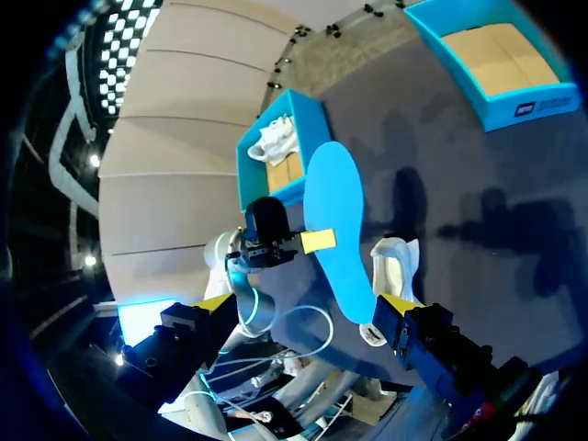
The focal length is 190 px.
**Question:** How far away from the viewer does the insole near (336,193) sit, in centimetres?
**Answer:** 22.9cm.

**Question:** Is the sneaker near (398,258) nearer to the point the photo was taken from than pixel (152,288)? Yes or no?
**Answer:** Yes.

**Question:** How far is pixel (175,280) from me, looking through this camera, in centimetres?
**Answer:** 147.0cm.

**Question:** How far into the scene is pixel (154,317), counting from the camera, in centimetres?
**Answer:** 117.0cm.

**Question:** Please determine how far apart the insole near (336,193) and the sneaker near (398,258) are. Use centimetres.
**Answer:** 20.6cm.

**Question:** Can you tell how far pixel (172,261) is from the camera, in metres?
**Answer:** 1.454m.

